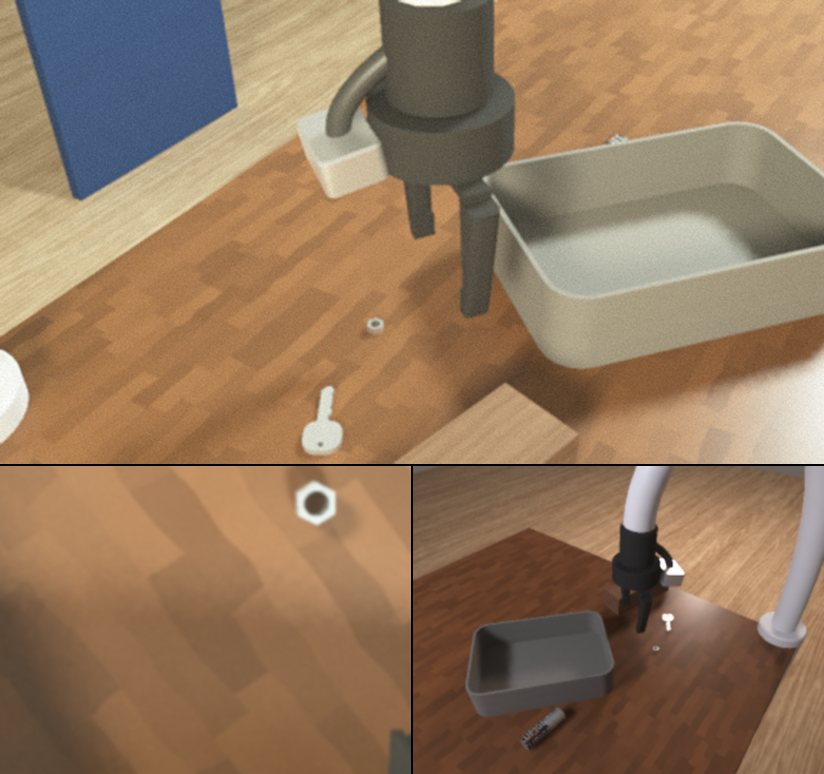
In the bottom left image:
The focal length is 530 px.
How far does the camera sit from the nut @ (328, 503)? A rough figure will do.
In this image, the depth of the nut @ (328, 503) is roughly 14 centimeters.
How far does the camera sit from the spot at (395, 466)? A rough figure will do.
In this image, the depth of the spot at (395, 466) is roughly 14 centimeters.
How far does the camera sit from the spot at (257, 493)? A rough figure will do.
In this image, the depth of the spot at (257, 493) is roughly 14 centimeters.
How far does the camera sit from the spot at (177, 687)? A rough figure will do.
In this image, the depth of the spot at (177, 687) is roughly 16 centimeters.
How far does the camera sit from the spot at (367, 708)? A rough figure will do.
In this image, the depth of the spot at (367, 708) is roughly 16 centimeters.
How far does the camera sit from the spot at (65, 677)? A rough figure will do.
In this image, the depth of the spot at (65, 677) is roughly 16 centimeters.
